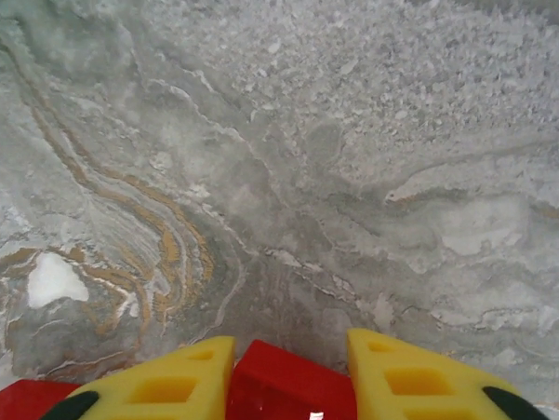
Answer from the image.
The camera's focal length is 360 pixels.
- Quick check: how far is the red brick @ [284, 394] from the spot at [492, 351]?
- Approx. 61 mm
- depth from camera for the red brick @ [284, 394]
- Approx. 85 mm
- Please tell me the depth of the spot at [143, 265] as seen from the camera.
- Approx. 114 mm
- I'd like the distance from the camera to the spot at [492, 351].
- Approx. 101 mm
